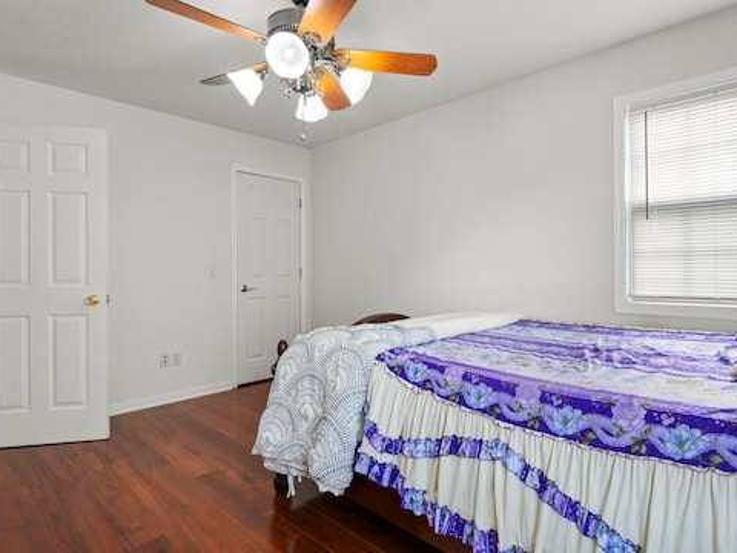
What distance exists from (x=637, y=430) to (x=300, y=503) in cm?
161

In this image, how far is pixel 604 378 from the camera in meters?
1.43

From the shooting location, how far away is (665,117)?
95.2 inches

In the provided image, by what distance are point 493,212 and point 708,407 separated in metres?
2.25

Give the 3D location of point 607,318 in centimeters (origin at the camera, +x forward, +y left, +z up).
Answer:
(264, -151, -27)

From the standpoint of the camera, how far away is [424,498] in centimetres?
162

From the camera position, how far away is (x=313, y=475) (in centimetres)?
181

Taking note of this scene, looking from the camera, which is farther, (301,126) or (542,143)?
(301,126)

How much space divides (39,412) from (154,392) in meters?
0.85

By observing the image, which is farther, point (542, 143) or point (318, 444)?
point (542, 143)

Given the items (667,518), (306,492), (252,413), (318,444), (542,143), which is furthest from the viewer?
(252,413)

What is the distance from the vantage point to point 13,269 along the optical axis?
308cm

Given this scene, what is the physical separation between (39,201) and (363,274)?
2.52 m

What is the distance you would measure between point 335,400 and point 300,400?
0.74 feet

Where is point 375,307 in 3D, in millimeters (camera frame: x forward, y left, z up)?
(4190, -80, -301)

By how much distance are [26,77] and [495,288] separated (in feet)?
12.0

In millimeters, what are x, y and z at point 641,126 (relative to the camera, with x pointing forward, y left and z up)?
(2509, -1648, 904)

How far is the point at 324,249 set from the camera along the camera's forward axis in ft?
15.5

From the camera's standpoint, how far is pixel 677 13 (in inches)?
86.1

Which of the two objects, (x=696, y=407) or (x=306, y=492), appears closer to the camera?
(x=696, y=407)

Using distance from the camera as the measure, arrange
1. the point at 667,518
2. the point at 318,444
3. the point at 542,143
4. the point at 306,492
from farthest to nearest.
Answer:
the point at 542,143 → the point at 306,492 → the point at 318,444 → the point at 667,518

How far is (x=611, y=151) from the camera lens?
2592 millimetres

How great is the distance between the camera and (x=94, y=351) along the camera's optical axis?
3178 millimetres
